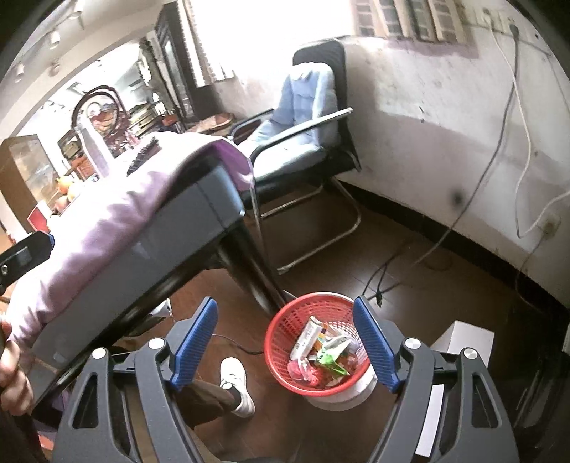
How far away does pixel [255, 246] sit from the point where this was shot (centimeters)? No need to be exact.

37 cm.

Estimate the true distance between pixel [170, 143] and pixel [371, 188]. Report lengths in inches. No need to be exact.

40 in.

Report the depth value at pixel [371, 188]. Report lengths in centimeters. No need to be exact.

107 cm.

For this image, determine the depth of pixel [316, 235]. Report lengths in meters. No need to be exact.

1.15 m.

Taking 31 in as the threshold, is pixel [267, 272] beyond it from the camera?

No.

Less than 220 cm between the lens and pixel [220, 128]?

Yes.

